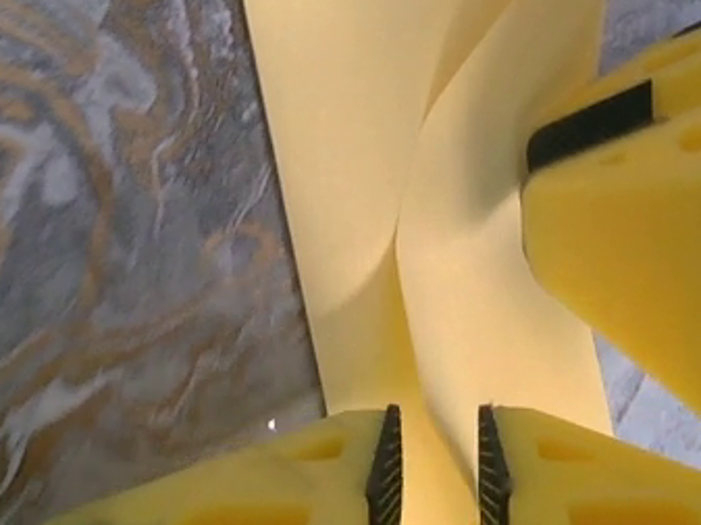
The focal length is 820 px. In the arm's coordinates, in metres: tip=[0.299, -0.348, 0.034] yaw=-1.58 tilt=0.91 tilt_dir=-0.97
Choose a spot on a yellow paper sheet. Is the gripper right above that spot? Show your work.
Yellow paper sheet: at (425, 7)
Spot straight below the gripper: (339, 418)
Error right in the image ~ 0.014 m
Error up in the image ~ 0.055 m
Image right, in the arm's axes = (cos(yaw), sin(yaw)) = (cos(-1.58), sin(-1.58)) = (-0.009, -1.000)
Image up, in the arm's axes = (-sin(yaw), cos(yaw)) = (1.000, -0.009)
Move = error right * image right + error up * image up = 0.014 * (-0.009, -1.000) + 0.055 * (1.000, -0.009) = (0.055, -0.014) m
New position = tip + move = (0.299, -0.348) + (0.055, -0.014) = (0.354, -0.362) m
Distance to move = sqrt(0.055**2 + (-0.014)**2) = 0.057 m
Lined up (within 0.02 m)? 0.057 >= 0.02, so no
